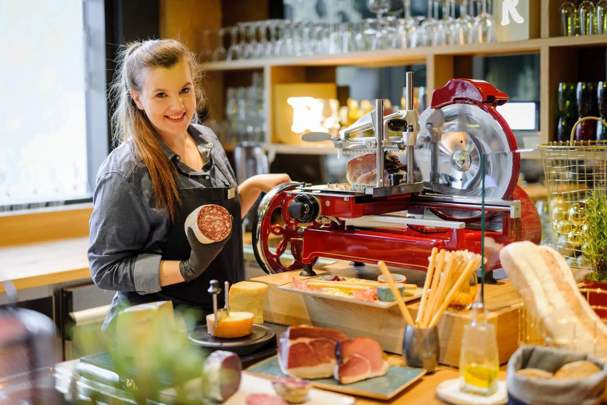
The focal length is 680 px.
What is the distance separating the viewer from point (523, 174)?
327cm

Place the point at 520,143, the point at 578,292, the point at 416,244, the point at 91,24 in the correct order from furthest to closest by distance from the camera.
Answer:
the point at 91,24
the point at 520,143
the point at 416,244
the point at 578,292

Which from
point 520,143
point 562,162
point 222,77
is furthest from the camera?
point 222,77

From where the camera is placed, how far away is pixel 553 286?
1.29 m

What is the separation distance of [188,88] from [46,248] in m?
1.51

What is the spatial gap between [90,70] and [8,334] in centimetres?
321

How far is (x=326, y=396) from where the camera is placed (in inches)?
47.0

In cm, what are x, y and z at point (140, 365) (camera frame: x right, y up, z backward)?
(-28, -28, -117)

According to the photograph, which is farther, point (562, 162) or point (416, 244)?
point (562, 162)

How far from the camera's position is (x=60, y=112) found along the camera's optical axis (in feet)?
11.9

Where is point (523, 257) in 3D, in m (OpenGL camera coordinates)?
(0.42, -0.11, -1.30)

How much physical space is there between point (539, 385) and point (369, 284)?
1.64ft

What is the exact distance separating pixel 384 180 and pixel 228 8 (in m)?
2.97

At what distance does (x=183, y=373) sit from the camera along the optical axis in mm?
1118

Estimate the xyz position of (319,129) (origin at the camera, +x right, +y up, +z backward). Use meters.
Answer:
(0.09, 0.40, -3.68)

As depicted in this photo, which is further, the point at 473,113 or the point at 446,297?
the point at 473,113

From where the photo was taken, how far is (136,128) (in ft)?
6.70

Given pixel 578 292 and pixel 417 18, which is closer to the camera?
pixel 578 292

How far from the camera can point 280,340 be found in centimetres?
131

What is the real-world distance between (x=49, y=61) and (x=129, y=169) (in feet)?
6.39

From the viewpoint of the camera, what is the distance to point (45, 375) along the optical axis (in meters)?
0.81

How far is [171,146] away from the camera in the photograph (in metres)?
2.11

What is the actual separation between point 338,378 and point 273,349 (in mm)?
219
